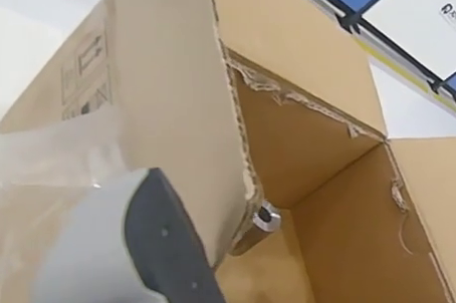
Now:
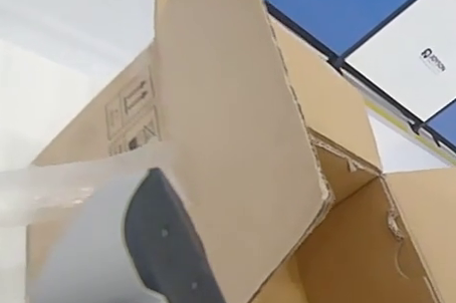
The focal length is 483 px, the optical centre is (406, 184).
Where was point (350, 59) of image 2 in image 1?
[367, 15]
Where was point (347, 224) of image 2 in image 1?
[349, 193]
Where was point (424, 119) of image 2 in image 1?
[443, 78]
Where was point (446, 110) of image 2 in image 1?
out of view
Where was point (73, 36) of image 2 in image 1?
out of view
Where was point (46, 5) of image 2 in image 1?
out of view
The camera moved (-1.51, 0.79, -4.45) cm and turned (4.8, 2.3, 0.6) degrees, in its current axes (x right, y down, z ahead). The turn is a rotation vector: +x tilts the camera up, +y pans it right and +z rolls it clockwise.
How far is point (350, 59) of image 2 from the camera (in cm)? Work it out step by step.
Match in image 1: (367, 15)
Lens distortion: small
With the camera's turn undone = (367, 15) rotated by (-4.8, -2.3, -0.6) degrees = (347, 59)
Parallax in x = 347 - 350 = -3 px, too small to triangulate
Estimated depth ≈ 335.8 cm
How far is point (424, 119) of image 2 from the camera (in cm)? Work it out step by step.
Match in image 1: (443, 78)
Lens distortion: small
With the camera's turn undone = (443, 78) rotated by (-4.8, -2.3, -0.6) degrees = (422, 120)
Parallax in x = 422 - 424 = -2 px, too small to triangulate
Estimated depth ≈ 425.2 cm
